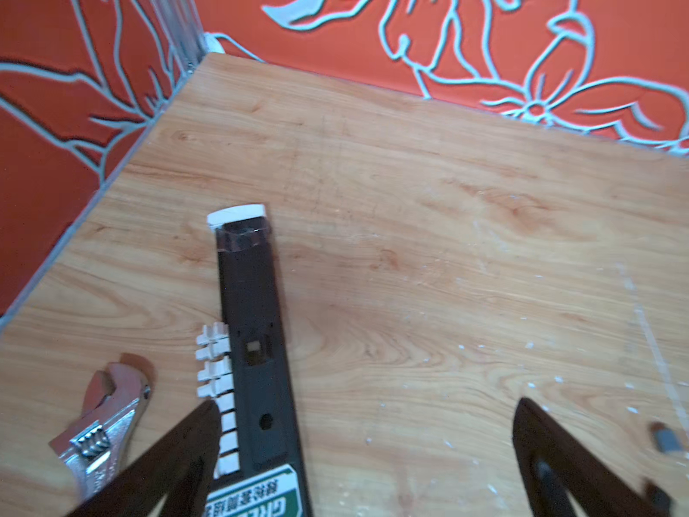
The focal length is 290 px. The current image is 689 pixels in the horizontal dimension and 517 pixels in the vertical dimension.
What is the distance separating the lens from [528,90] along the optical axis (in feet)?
1.26

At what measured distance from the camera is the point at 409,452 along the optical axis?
0.21 meters

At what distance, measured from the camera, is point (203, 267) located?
0.27m

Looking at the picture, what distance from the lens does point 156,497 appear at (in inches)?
2.90

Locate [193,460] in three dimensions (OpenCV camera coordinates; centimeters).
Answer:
(-4.2, 5.3, 8.7)

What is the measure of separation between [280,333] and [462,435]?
0.524 feet

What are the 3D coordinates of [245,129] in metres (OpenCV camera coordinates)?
(-0.117, -0.146, 0.355)

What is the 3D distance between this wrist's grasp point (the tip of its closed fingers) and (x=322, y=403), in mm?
145

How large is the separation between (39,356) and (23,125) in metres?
0.19

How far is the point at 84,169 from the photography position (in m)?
0.34

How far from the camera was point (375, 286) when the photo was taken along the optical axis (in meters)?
0.27

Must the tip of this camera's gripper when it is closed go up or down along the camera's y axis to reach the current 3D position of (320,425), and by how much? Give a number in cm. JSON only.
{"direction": "down", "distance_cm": 6.8}

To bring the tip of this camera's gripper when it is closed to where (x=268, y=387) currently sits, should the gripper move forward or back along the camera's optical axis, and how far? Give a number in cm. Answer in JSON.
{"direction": "forward", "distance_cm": 12.3}

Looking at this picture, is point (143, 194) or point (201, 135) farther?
point (201, 135)

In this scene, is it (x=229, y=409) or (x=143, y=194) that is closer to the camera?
(x=229, y=409)

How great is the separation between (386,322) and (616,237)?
0.29 meters

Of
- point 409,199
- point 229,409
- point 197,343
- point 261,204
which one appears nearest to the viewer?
point 229,409

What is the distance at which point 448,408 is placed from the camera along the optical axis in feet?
0.75

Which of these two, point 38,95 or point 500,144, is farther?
point 500,144

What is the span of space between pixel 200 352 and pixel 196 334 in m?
0.02

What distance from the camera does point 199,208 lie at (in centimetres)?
30.2

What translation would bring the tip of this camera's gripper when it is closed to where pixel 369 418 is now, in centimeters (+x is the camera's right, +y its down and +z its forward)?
(1.2, 6.6, 12.8)

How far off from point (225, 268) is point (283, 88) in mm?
263

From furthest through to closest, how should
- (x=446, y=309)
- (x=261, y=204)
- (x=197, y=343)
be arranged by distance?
1. (x=261, y=204)
2. (x=446, y=309)
3. (x=197, y=343)

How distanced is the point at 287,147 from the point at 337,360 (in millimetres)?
234

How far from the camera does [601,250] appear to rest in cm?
29.9

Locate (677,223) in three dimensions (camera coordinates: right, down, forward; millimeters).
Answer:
(408, -40, 321)
